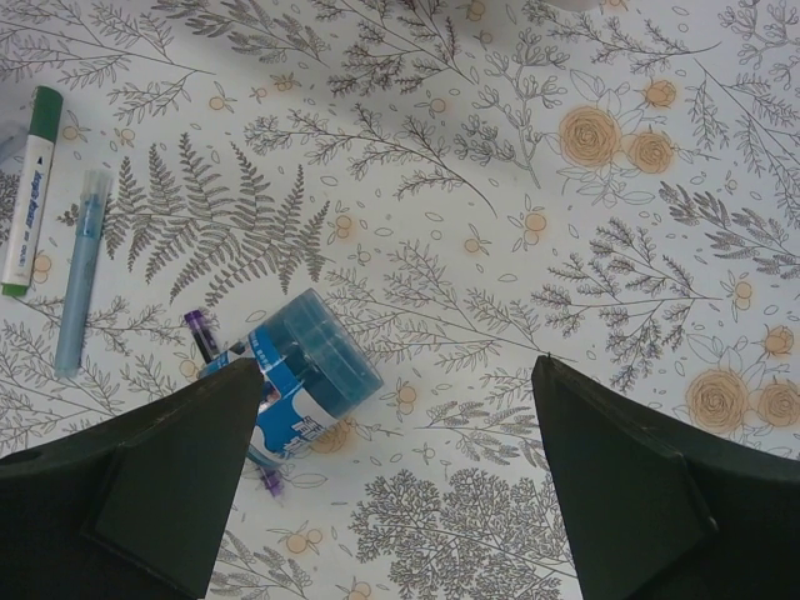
Suppose the image were accidentally flipped horizontally. Would the green cap located at (48, 103) then show up to the left or right of the blue jar?
A. left
B. right
B.
If a laser dot intended for the green cap located at (48, 103) fell on the blue jar, would the dot be off to the left or right of where it should be?
A. right
B. left
A.
If the items were listed from top to bottom as they appear in the image, would the blue jar come before the green cap located at (48, 103)?
A. yes
B. no
B.
